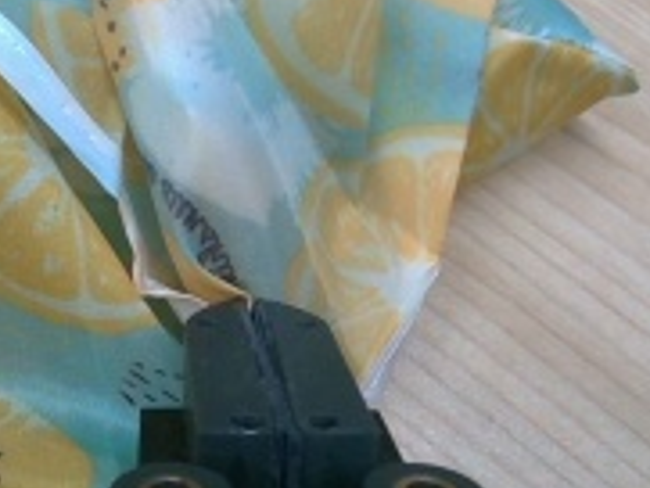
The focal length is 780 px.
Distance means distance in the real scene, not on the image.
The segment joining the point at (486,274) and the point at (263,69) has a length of 6 cm.
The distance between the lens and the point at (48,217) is 10 cm.
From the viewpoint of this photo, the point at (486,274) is 15 cm away.
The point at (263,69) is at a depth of 12 cm.
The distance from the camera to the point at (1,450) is 9 cm.
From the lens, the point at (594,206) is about 16 cm away.
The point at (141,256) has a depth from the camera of 12 cm.
